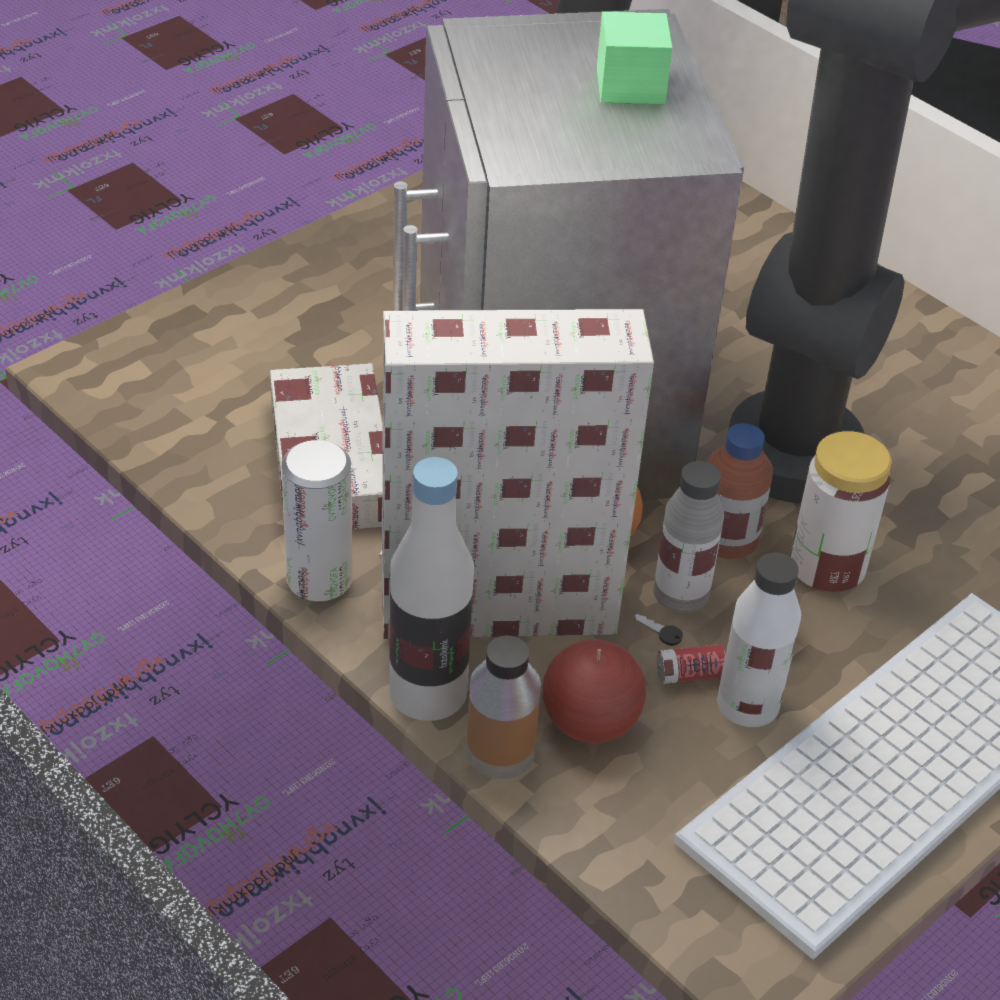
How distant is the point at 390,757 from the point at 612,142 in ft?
3.19

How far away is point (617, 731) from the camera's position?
4.546 ft

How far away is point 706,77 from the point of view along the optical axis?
1929mm

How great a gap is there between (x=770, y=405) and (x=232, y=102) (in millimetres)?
1779

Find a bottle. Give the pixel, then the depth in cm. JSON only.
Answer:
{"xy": [690, 540], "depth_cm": 145.9}

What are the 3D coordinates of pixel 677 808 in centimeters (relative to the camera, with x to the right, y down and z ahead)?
(13.0, 22.6, 137.7)

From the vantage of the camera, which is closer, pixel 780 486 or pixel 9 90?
pixel 780 486

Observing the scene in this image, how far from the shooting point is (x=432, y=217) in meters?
1.57

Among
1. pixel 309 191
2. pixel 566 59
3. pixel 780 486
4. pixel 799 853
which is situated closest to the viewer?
pixel 799 853

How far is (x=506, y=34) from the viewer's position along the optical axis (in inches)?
59.39

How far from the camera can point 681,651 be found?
1.45m

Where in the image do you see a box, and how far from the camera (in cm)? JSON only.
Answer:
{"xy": [522, 454], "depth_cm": 135.2}

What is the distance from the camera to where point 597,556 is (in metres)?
1.43

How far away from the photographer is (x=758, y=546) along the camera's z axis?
157.5 cm

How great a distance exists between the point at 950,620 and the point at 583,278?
0.41m

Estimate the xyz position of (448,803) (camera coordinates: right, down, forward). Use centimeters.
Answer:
(-5.8, 34.3, 212.7)

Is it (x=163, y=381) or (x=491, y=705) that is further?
(x=163, y=381)

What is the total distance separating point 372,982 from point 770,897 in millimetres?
759

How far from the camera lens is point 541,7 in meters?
3.40
